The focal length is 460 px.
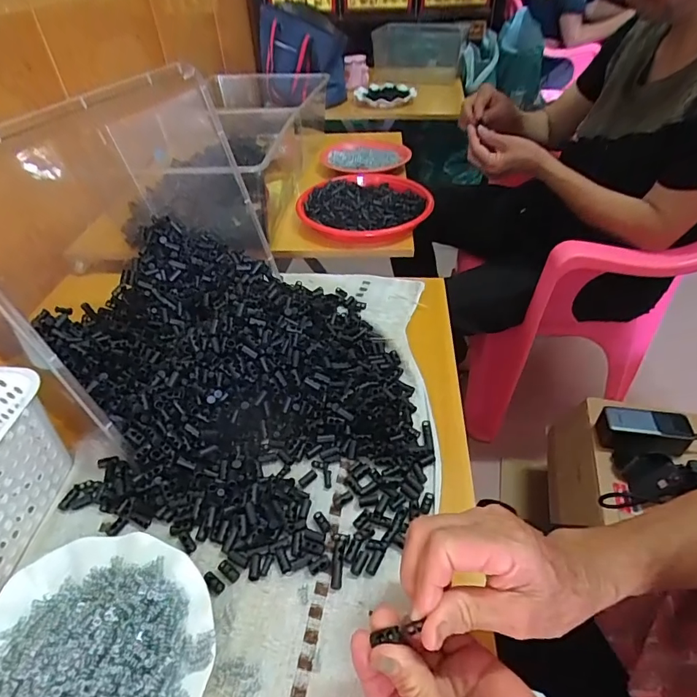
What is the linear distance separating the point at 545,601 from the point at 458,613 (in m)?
0.051

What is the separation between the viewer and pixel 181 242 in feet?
1.897

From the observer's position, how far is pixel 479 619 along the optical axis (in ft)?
0.870

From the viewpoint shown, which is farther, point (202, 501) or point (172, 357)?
point (172, 357)

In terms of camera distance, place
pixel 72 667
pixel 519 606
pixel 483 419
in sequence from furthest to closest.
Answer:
pixel 483 419 > pixel 72 667 > pixel 519 606

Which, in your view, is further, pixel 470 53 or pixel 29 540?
pixel 470 53

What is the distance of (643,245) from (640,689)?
659 mm

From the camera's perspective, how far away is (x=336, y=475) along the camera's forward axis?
0.440m

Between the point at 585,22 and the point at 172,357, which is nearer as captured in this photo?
the point at 172,357

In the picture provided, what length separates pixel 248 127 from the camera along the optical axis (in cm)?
110.2

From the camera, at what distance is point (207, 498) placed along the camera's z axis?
0.416 m

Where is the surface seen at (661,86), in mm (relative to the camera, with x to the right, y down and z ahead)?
(484, -406, 705)

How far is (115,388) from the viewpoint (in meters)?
0.444

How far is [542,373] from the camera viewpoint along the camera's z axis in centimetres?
105.8

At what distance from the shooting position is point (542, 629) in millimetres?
265

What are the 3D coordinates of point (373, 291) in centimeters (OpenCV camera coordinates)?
(3.6, -8.2, 65.8)

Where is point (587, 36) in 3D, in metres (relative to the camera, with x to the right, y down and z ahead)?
(1.058, -1.381, 2.016)

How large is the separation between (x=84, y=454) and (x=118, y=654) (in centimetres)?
21.5

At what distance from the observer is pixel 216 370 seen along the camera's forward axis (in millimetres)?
475

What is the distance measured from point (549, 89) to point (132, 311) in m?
2.124

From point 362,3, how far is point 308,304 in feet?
5.599

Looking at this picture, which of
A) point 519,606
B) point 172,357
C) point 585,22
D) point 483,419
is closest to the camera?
point 519,606

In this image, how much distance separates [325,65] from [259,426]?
44.65 inches
